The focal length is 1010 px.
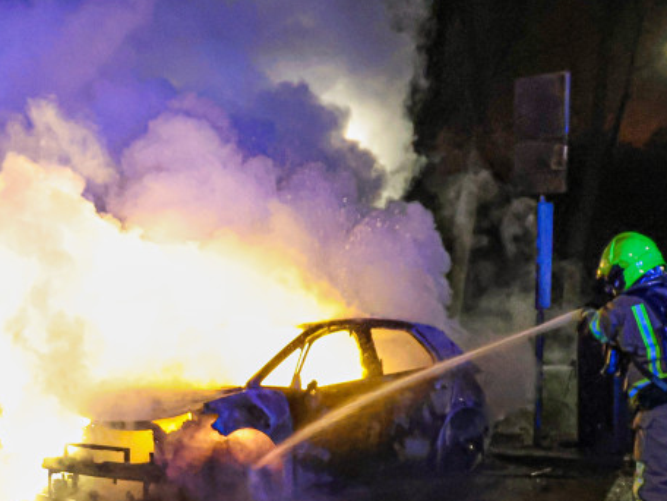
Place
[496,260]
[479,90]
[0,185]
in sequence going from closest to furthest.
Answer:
[0,185]
[496,260]
[479,90]

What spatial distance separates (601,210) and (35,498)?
102 feet

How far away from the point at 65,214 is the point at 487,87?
14.2 meters

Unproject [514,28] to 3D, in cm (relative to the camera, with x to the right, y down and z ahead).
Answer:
(367, -461, 2282)

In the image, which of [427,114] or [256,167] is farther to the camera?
[427,114]

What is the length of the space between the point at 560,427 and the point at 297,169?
4.15m

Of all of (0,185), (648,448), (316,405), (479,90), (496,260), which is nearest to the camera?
(648,448)

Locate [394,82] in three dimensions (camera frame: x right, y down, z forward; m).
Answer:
(0.73, -2.15, 13.69)

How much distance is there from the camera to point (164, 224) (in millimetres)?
9484

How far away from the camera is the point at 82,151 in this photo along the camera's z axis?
9.64m

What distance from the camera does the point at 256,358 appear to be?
9.29 m

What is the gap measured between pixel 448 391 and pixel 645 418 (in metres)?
3.57

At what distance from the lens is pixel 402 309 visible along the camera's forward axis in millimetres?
11639

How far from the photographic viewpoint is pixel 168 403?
7607 mm

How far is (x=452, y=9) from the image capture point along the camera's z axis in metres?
22.2

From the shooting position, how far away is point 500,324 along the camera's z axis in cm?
1555

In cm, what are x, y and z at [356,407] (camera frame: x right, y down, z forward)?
(18, 131, 848)

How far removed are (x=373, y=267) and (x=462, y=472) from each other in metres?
2.75

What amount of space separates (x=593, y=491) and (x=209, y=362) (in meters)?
3.39

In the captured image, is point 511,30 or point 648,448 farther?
point 511,30

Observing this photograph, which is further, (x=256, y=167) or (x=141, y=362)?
(x=256, y=167)

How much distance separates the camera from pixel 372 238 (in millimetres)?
11651

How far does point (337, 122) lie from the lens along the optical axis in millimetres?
12178
